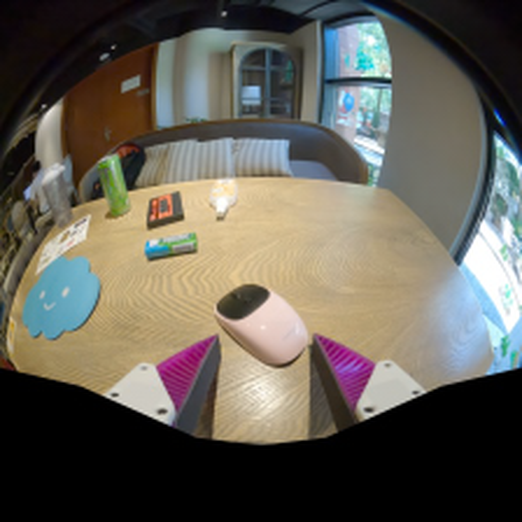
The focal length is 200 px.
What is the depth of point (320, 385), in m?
0.168
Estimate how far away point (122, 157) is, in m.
1.127
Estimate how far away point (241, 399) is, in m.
0.158
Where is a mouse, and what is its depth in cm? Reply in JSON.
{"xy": [259, 320], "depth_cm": 19.1}
